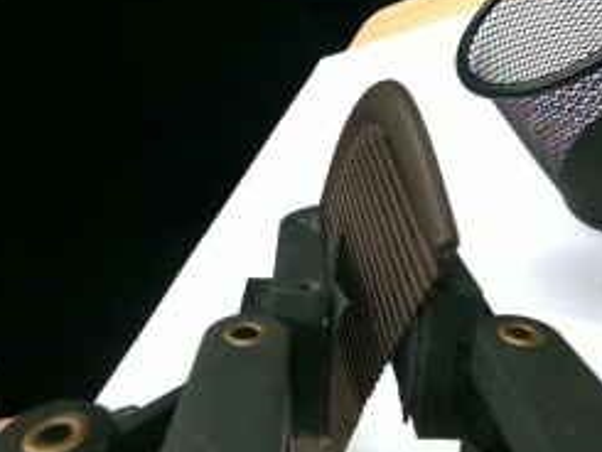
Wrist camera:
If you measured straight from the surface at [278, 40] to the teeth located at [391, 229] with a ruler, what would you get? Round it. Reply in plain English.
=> The segment joining the surface at [278, 40] and the teeth located at [391, 229] has a length of 58 in.
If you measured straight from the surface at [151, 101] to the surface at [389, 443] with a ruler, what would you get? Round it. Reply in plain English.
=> The segment joining the surface at [151, 101] and the surface at [389, 443] has a length of 45 in.
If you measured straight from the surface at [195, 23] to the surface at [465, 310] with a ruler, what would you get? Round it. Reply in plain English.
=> The segment joining the surface at [195, 23] and the surface at [465, 310] has a length of 54 in.
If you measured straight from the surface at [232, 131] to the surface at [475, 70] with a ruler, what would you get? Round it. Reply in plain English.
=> The segment joining the surface at [232, 131] and the surface at [475, 70] has a length of 48 in.
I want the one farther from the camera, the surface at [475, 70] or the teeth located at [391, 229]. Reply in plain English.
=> Of the two, the surface at [475, 70] and the teeth located at [391, 229], the farther is the surface at [475, 70].
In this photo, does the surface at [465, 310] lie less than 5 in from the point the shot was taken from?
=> yes
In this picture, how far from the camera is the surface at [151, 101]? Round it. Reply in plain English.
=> The distance between the lens and the surface at [151, 101] is 50 in.
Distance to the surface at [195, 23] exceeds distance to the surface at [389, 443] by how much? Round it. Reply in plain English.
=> With the surface at [389, 443] set to zero depth, the surface at [195, 23] sits at 41 in.
